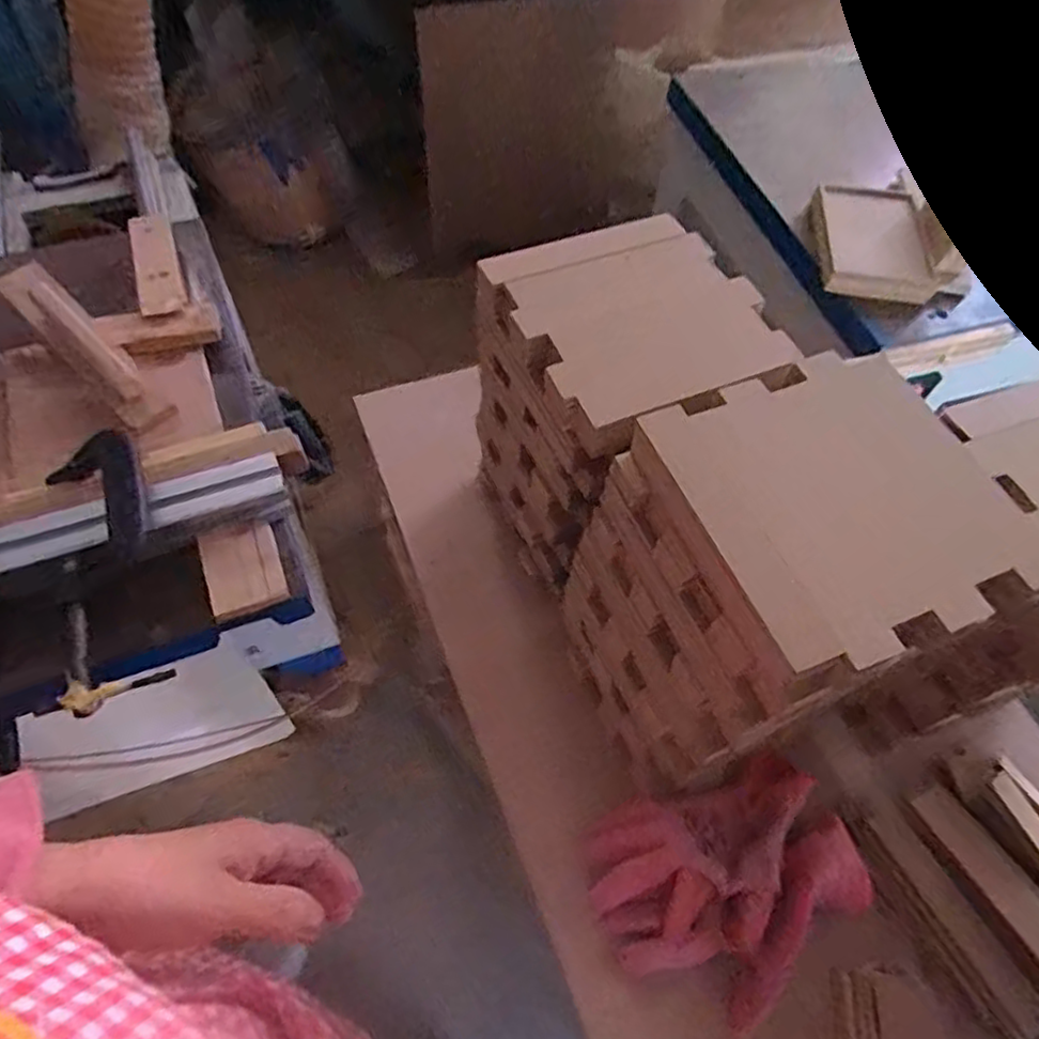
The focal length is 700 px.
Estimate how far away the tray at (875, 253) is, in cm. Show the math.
Endpoints: (817, 190), (932, 298)
Physical span ≈ 17.4 cm
Span in pixels = sqrt((932 - 817)^2 + (298 - 190)^2) = 158 px
Depth = focal length * physical span / span in pixels = 700 * 17.4 / 158 = 77.1 cm
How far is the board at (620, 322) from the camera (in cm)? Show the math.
Endpoints: (512, 404), (752, 284)
Physical span ≈ 18.5 cm
Span in pixels = sqrt((752 - 512)^2 + (404 - 284)^2) = 268 px
Depth = focal length * physical span / span in pixels = 700 * 18.5 / 268 = 48.3 cm
